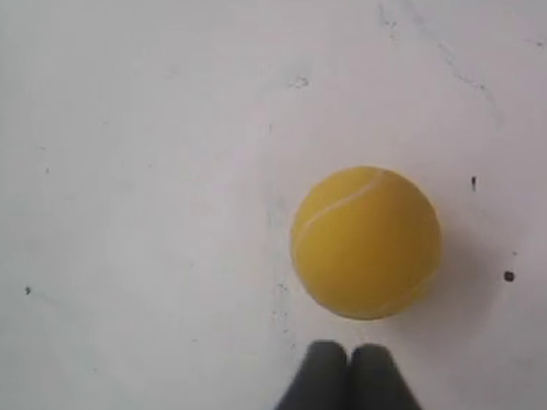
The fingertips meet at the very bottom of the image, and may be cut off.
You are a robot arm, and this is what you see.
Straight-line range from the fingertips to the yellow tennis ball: 5.2 inches.
